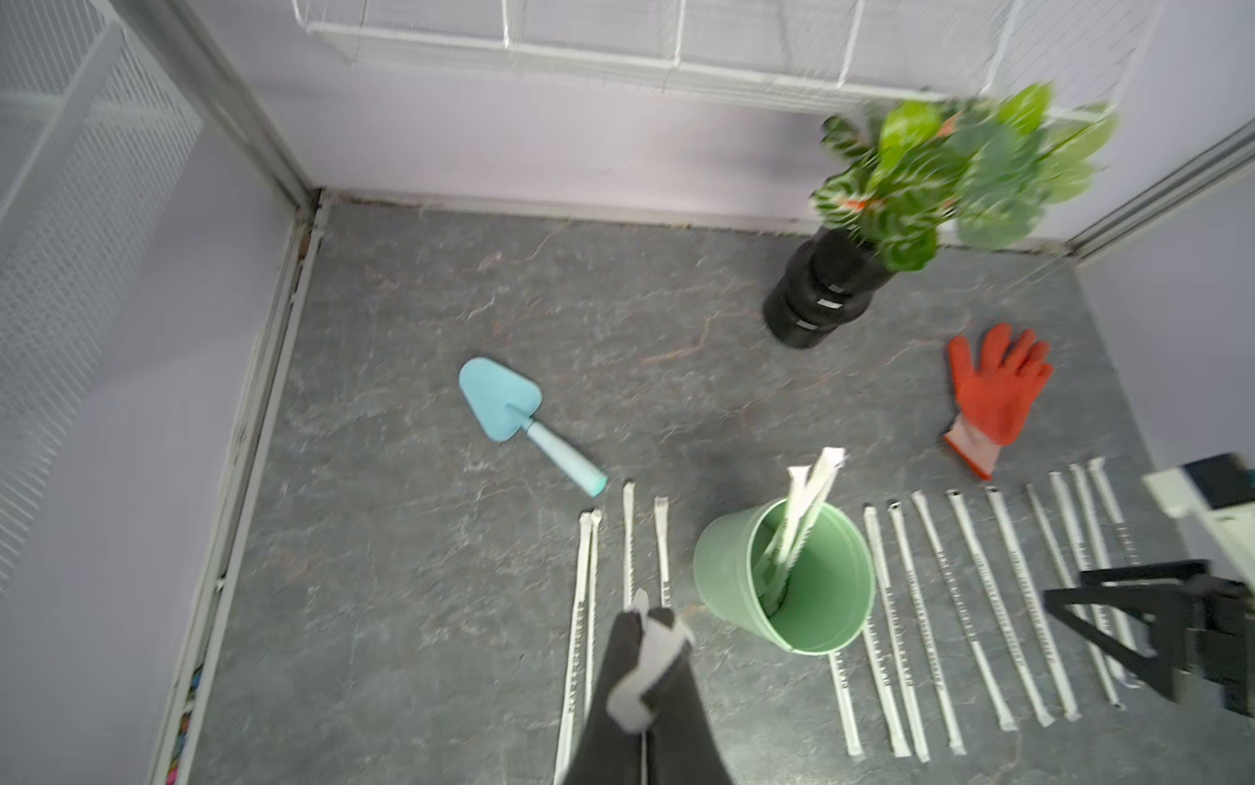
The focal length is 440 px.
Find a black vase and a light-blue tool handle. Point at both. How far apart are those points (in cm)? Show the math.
Black vase: at (834, 273), depth: about 45.5 cm
Light-blue tool handle: at (590, 478), depth: about 46.4 cm
Gap across the image: about 32.1 cm
Depth gap = 46.4 - 45.5 = 0.9 cm
Total distance = sqrt(gap across the image^2 + depth gap^2) = sqrt(32.1^2 + 0.9^2) = 32.1 cm
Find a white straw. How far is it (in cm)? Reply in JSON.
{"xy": [991, 492], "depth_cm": 54.8}
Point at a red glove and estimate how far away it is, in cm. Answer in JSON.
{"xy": [995, 394], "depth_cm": 58.6}
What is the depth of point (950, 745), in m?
0.45
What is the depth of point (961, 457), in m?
0.56
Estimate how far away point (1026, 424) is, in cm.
59.1
